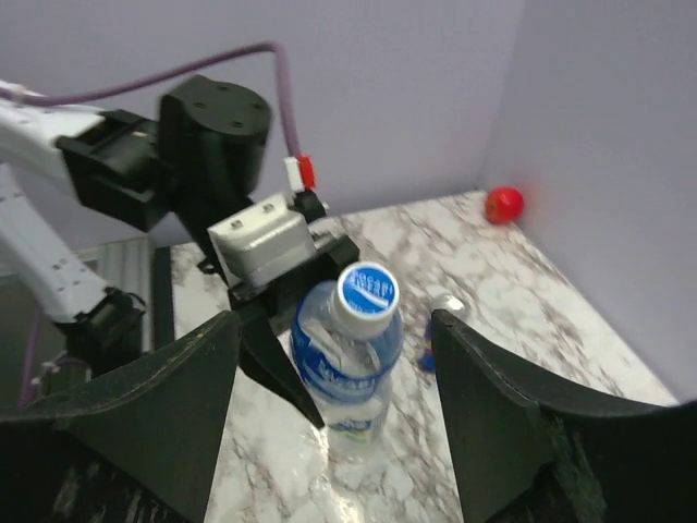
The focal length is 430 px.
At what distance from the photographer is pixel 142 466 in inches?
3.15

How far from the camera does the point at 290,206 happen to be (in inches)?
9.32

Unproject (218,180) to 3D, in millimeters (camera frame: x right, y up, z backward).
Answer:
(-89, 56, -286)

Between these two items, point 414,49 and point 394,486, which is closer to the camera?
point 394,486

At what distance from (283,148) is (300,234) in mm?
630

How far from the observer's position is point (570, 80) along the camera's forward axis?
71.8cm

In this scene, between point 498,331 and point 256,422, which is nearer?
point 256,422

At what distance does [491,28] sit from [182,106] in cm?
72.4

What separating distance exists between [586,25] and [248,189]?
26.03 inches

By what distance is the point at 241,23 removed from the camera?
0.65 meters

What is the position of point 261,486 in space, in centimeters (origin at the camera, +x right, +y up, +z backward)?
(-11.2, -27.9, -53.2)

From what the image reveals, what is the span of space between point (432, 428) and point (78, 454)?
0.59m

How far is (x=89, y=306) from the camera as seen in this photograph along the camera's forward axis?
0.53 m

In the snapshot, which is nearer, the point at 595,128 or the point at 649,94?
the point at 649,94

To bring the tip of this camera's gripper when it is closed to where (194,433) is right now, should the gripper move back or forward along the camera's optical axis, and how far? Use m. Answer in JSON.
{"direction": "back", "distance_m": 0.044}

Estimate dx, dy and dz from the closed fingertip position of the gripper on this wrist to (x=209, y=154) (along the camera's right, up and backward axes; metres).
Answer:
(-0.084, 0.089, -0.122)

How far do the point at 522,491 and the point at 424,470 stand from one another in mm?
540

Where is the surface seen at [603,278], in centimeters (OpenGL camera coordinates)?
(43.9, -2.5, -73.8)

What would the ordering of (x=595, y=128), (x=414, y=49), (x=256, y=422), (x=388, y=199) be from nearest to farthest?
(x=256, y=422), (x=595, y=128), (x=414, y=49), (x=388, y=199)

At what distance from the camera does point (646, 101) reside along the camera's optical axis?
0.60 m

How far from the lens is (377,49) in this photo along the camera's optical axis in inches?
29.33

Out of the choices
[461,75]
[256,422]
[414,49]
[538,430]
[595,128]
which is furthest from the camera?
[461,75]

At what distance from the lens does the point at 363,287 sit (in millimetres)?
196

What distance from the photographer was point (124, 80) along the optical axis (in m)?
0.65

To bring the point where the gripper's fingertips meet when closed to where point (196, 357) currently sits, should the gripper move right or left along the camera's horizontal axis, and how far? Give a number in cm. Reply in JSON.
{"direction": "left", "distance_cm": 3.3}

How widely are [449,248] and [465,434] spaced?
2.558ft

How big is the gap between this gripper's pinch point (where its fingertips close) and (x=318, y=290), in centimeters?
8.7
